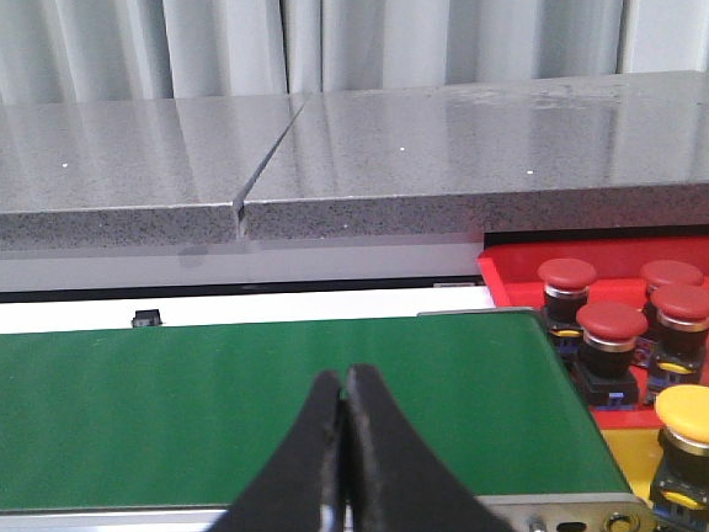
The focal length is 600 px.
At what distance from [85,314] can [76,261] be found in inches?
2.12

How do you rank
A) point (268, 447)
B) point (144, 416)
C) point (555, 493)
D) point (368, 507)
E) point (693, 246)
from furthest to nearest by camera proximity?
1. point (693, 246)
2. point (144, 416)
3. point (268, 447)
4. point (555, 493)
5. point (368, 507)

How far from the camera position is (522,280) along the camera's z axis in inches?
22.41

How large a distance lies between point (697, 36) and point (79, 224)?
1061mm

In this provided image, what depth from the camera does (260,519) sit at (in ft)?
0.224

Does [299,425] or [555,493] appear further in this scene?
[555,493]

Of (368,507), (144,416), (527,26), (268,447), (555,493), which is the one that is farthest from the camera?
(527,26)

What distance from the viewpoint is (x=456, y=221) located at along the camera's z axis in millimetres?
538

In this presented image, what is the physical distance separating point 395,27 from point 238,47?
0.961 feet

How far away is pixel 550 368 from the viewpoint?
0.334 m

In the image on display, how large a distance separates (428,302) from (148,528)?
340 millimetres

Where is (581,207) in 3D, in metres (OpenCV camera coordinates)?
(0.195, -0.050, 0.528)

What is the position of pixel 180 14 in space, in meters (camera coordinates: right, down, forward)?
(-0.314, -0.454, 1.083)

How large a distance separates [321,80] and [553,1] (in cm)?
43.5

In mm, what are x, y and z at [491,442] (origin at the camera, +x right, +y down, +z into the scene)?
(63, 81, 284)

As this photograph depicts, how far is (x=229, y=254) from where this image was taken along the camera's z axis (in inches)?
22.48

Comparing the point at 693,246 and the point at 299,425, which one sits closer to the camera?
the point at 299,425

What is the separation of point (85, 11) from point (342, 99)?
0.520m

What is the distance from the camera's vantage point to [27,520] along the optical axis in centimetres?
26.2

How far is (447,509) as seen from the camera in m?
0.070

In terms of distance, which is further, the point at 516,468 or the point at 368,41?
the point at 368,41

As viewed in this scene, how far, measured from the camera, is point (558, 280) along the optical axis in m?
0.414

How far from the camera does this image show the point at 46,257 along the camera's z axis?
1.898 feet
